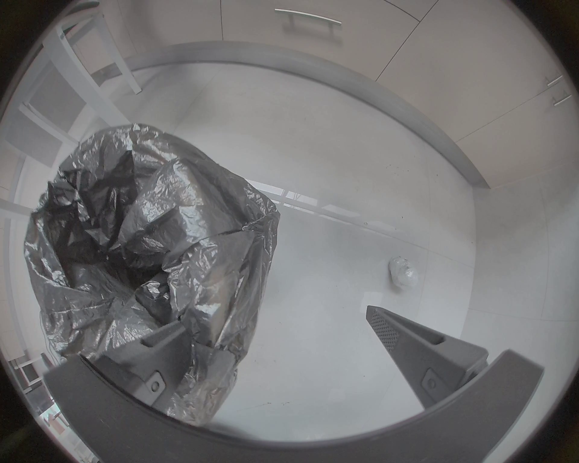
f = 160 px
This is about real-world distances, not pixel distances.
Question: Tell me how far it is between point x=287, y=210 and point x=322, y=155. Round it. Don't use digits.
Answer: Seven inches.

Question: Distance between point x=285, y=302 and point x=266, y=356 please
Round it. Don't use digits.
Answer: Five inches.

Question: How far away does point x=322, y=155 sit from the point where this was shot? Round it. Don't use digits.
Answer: Fourteen inches.

